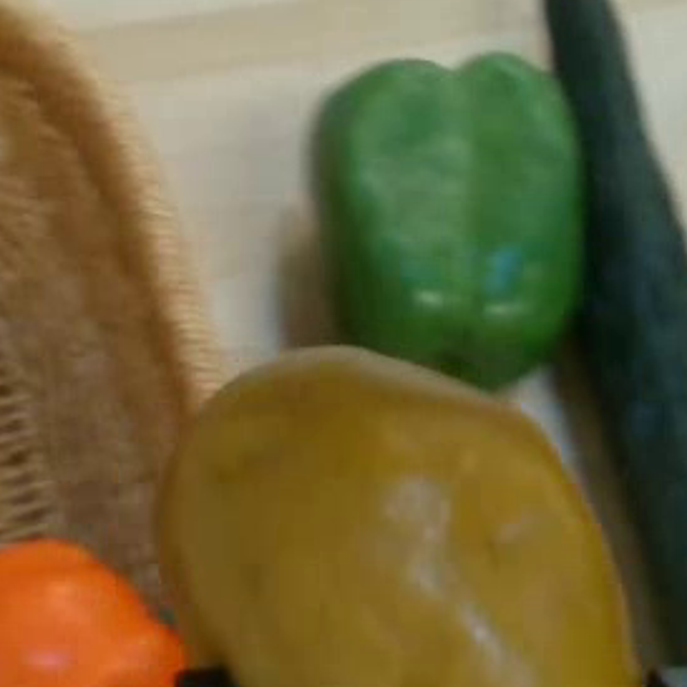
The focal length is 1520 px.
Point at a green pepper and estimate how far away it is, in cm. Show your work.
Pixel: (446, 167)
Edge pixels: (322, 234), (583, 214)
Size in the image = sqrt((583 - 322)**2 + (234 - 214)**2) = 262 px
Actual size ~ 6.8 cm
Depth = focal length * actual size / size in the image = 1520 * 6.8 / 262 = 39.5 cm
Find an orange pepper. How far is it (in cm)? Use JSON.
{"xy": [39, 670], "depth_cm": 31.4}
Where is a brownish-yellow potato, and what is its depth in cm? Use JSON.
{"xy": [391, 559], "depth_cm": 17.0}
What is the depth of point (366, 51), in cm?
47.9
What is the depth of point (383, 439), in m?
0.178
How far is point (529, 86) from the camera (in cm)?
39.9
